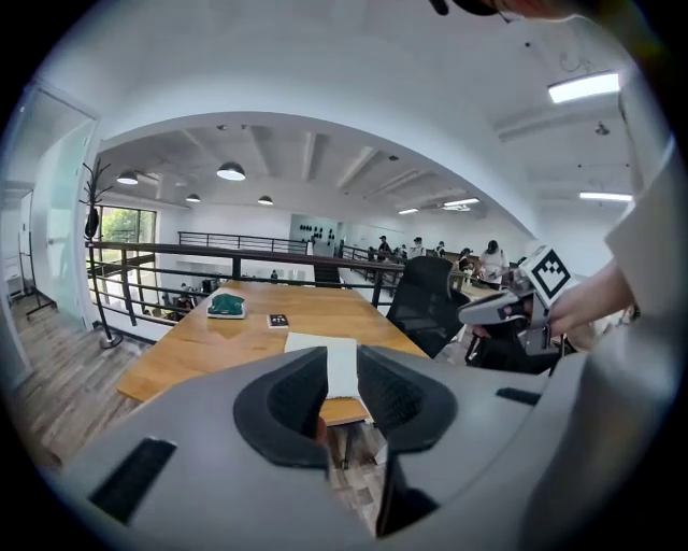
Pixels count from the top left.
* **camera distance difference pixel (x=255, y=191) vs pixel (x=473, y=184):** 4.27 m.
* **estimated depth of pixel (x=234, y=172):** 2.25 m.
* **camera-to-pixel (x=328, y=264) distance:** 1.36 m.
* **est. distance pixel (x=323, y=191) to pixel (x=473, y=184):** 6.02 m.
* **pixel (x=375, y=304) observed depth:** 1.55 m.
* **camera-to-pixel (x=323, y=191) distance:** 6.58 m.
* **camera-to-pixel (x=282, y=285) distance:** 1.16 m.
